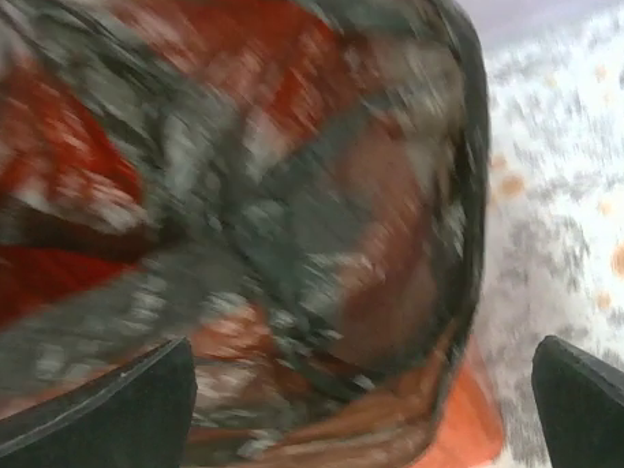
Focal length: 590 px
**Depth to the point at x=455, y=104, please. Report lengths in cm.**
approx. 22.7 centimetres

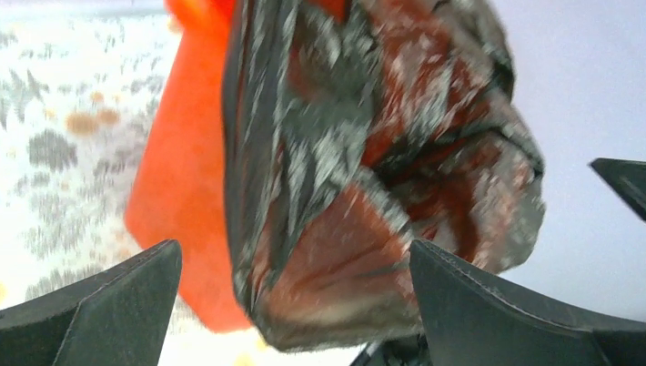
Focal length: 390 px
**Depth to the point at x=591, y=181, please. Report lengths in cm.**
approx. 70.7 centimetres

